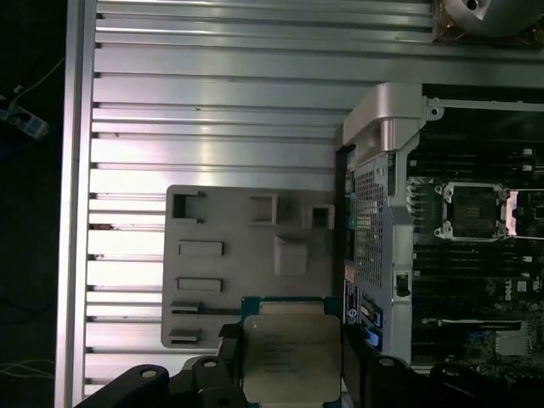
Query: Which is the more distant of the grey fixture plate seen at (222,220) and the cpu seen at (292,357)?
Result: the grey fixture plate
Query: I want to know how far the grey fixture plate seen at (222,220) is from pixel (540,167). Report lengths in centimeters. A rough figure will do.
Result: 42cm
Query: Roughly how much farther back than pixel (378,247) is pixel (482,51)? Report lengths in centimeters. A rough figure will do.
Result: 15cm
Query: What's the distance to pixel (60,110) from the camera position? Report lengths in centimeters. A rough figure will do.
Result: 124cm
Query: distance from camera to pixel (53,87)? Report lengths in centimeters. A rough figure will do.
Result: 124cm
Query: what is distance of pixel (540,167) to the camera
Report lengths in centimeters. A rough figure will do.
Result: 44cm
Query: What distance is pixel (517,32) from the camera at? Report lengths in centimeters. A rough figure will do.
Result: 44cm
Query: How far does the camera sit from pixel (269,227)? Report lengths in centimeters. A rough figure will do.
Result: 43cm
